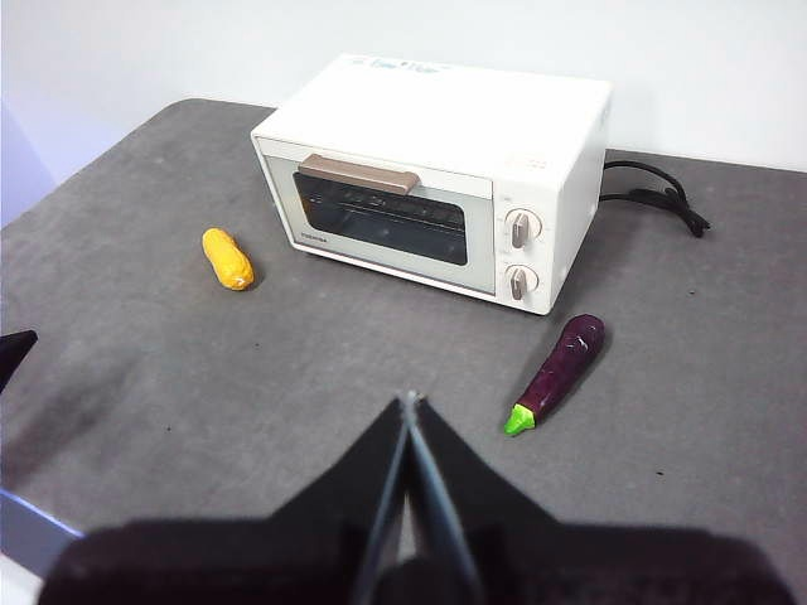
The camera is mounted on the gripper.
Q: I'm curious how wide the oven is. A rough figure will do. Reply in plain English.
A: Just about 26 cm.
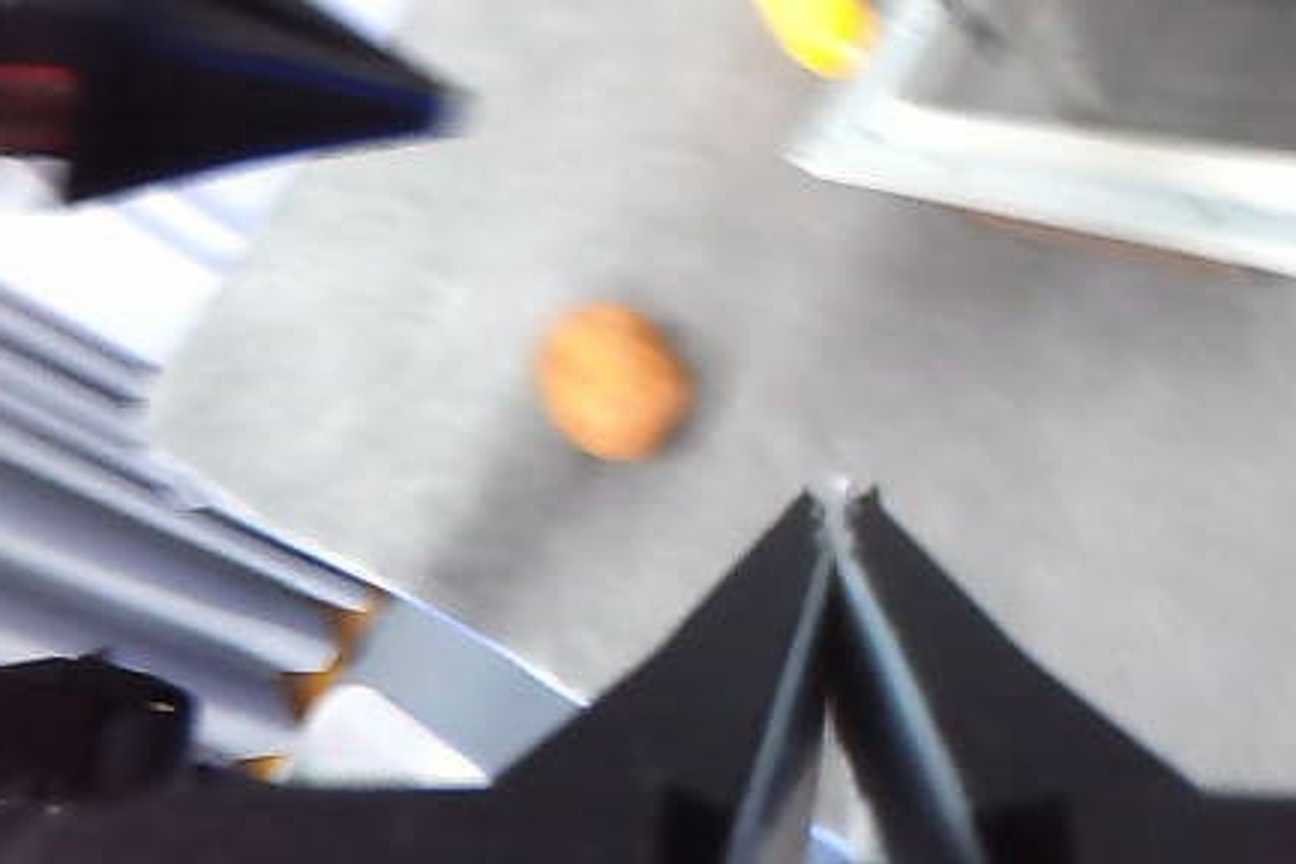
Q: I'm curious how wide the potato is. A rough figure will do. Reply in plain English.
A: Just about 8 cm.
